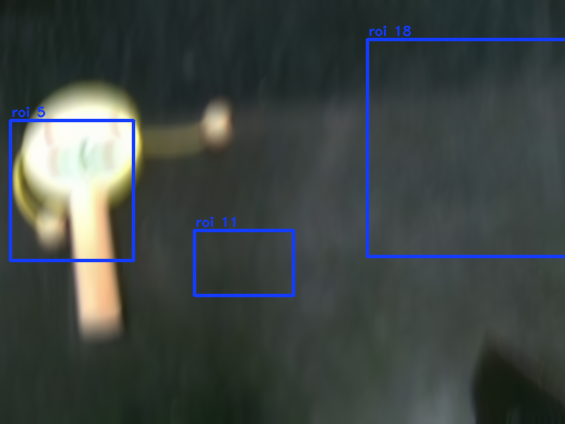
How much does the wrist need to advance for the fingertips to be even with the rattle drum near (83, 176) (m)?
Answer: That'd be 0.134 m.
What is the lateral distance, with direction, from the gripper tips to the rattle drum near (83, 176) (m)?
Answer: From here, 0.055 m left.
